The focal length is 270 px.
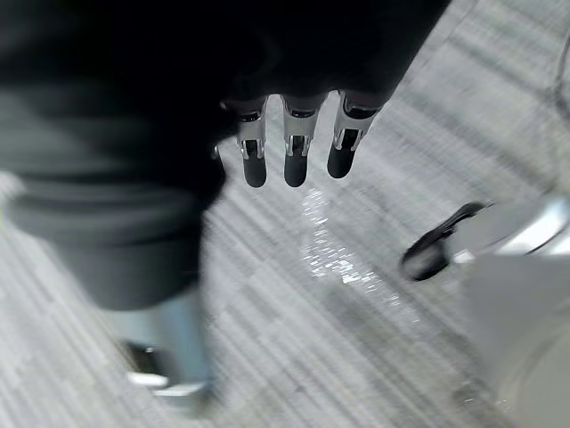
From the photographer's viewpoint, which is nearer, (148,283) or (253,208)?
(148,283)

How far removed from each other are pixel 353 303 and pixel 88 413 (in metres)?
0.870

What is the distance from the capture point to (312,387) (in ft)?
2.033

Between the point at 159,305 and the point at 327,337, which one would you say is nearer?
the point at 159,305

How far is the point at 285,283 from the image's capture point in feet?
2.091

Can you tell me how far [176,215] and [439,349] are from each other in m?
0.660

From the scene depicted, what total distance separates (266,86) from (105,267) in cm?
10.7

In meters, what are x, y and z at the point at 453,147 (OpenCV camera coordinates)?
(0.388, -0.171, 0.592)

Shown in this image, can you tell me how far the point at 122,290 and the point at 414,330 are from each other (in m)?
0.603

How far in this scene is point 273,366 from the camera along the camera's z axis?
623 millimetres

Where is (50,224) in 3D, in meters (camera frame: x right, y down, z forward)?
(-0.061, 0.000, 0.072)

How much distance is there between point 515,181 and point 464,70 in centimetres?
26.6

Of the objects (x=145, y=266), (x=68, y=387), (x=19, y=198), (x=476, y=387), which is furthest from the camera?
(x=68, y=387)

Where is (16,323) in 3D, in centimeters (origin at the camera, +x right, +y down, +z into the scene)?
(-90.4, 34.0, 91.5)

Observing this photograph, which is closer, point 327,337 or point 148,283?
point 148,283

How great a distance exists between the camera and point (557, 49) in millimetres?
555

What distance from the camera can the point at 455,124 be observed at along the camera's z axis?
0.593 metres

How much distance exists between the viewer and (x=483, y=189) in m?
0.575

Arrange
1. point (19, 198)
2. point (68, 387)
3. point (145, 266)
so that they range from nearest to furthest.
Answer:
1. point (19, 198)
2. point (145, 266)
3. point (68, 387)

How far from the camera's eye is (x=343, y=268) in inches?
23.77

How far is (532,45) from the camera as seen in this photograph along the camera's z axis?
56.9 cm

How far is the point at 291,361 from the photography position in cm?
63.0

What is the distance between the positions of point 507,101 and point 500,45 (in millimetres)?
133
